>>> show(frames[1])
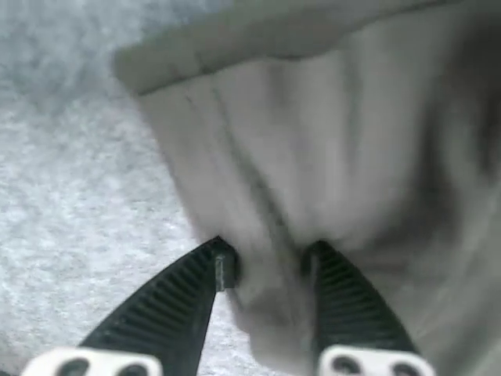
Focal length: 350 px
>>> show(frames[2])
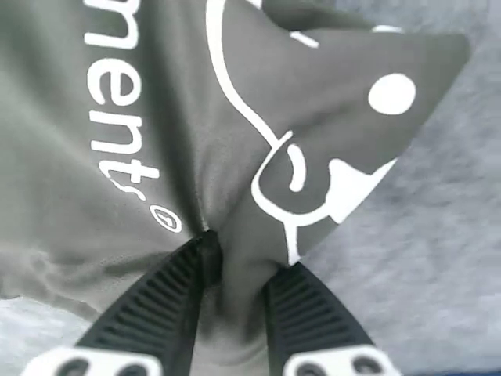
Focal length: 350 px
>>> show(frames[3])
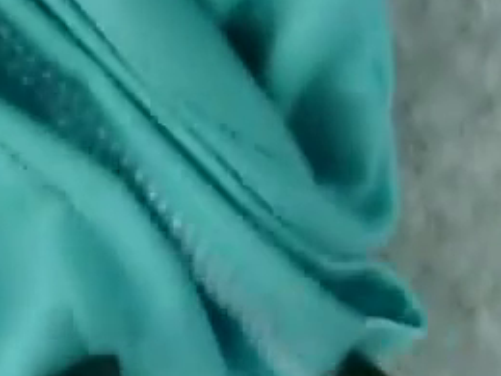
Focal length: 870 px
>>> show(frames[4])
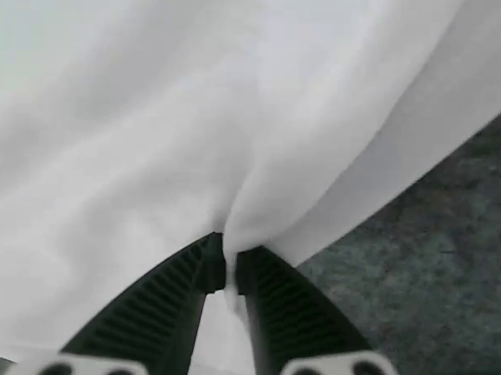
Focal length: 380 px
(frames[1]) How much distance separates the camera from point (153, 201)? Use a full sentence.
The distance between the lens and point (153, 201) is 0.112 m.
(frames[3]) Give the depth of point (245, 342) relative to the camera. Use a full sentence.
The photo places point (245, 342) at a depth of 0.136 m.
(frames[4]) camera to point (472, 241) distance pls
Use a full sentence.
The estimated depth of point (472, 241) from the camera is 0.117 m.
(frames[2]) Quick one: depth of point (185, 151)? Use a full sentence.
From the lens, point (185, 151) is about 0.125 m away.
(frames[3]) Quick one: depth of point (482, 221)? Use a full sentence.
The depth of point (482, 221) is 0.167 m.
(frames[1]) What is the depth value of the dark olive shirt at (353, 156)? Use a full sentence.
From where the picture was taken, the dark olive shirt at (353, 156) is about 0.100 m away.
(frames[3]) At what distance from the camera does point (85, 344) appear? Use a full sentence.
The range from the camera to point (85, 344) is 0.130 m.
